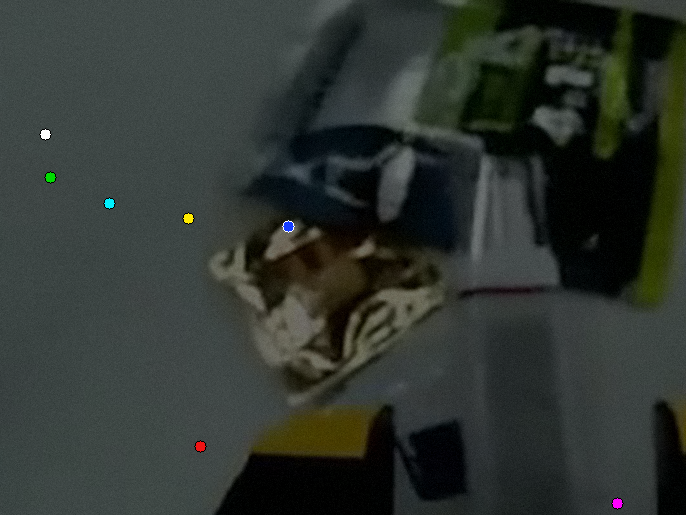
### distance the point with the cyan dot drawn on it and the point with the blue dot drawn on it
9 centimeters.

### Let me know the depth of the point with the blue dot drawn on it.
19 centimeters.

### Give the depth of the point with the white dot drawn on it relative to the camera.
25 centimeters.

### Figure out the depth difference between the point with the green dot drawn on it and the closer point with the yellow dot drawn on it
3 centimeters.

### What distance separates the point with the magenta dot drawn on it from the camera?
13 centimeters.

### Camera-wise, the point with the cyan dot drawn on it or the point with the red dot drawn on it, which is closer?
The point with the red dot drawn on it.

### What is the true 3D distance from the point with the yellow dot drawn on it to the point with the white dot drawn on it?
12 centimeters.

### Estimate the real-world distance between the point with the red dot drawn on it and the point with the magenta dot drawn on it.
13 centimeters.

